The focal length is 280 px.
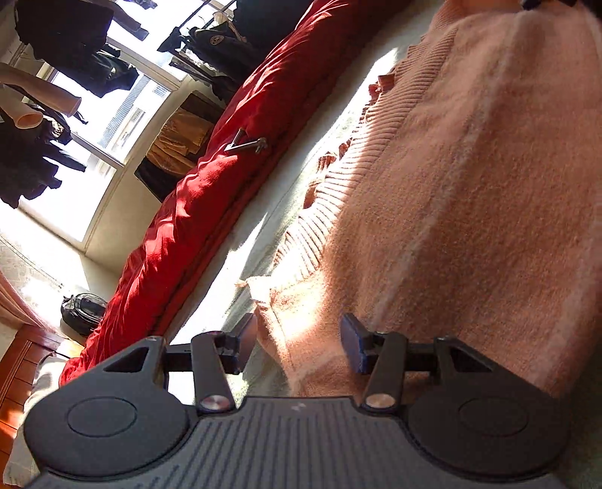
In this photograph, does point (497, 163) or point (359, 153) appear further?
point (359, 153)

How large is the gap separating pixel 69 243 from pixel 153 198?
3.099 feet

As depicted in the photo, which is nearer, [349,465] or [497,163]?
[349,465]

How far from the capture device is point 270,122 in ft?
1.675

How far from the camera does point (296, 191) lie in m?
0.366

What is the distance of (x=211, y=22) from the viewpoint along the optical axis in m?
1.154

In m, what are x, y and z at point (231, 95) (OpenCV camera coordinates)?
(-0.414, -0.988, 1.509)

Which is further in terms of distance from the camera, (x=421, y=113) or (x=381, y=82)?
(x=381, y=82)

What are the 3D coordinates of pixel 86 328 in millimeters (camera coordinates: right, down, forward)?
(-1183, 414, 1200)

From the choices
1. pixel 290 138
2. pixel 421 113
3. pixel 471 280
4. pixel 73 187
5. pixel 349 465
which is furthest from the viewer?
pixel 73 187

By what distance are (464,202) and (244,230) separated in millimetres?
373

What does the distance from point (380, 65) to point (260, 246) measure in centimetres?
34.6

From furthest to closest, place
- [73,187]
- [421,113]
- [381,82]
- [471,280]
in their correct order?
[73,187]
[381,82]
[421,113]
[471,280]

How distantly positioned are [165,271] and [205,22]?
5.105ft

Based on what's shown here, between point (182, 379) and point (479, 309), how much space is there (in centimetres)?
39.0

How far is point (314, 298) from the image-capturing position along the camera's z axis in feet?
0.636

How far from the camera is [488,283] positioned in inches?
4.21

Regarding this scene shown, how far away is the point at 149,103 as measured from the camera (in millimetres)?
1762

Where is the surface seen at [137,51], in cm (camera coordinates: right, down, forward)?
(-125.7, -158.9, 148.6)

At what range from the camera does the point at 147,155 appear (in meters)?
1.370

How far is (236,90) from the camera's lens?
1.465 metres

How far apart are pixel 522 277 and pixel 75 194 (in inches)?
101.40

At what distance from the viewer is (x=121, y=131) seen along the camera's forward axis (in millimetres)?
1740
